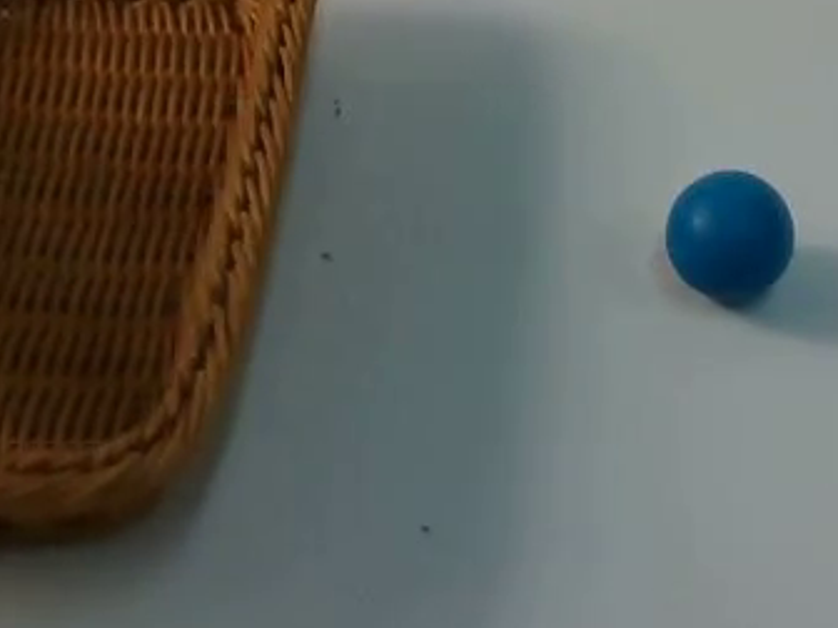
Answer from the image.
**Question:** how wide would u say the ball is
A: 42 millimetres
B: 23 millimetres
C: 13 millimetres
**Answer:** A

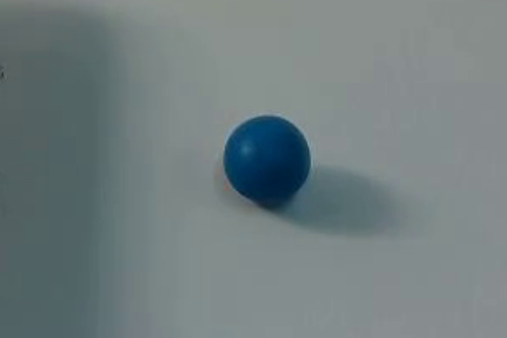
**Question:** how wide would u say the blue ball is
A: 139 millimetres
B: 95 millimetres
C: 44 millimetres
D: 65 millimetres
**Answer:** C

